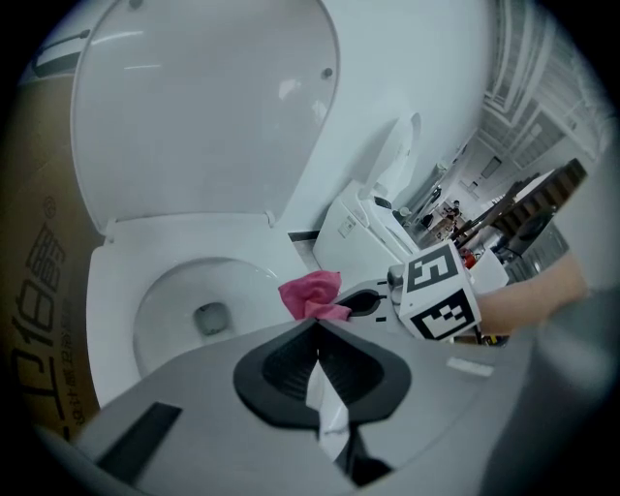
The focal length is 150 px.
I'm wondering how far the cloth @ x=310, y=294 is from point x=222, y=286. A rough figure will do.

23 cm

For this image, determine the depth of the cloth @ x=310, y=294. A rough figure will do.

23 cm

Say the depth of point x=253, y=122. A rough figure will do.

17 cm

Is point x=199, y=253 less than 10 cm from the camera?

No

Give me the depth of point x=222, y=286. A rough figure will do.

32 cm

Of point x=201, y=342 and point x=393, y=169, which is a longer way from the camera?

Point x=393, y=169

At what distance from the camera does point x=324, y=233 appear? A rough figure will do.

92 cm

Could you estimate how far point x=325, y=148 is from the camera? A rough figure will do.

55 cm

